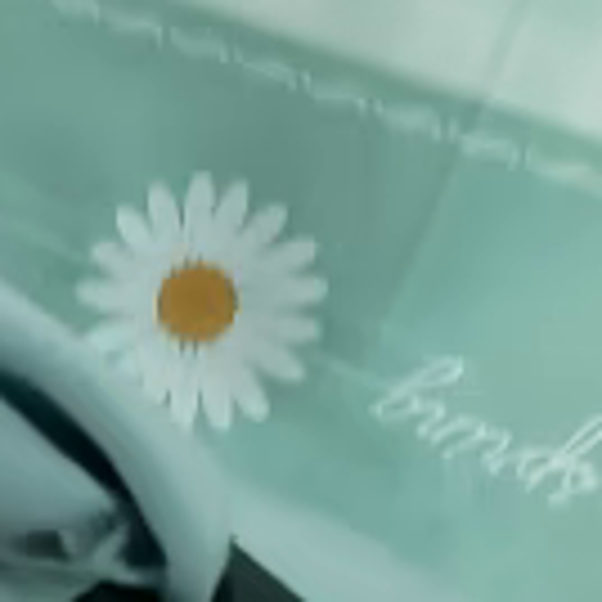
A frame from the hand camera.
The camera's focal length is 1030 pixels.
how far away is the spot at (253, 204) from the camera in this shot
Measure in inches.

18.7 in

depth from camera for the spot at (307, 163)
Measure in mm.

473 mm

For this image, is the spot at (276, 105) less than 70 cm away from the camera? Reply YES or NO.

YES

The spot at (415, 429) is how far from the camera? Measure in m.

0.460 m

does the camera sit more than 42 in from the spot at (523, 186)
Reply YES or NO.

NO

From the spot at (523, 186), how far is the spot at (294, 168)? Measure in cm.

9.9 cm

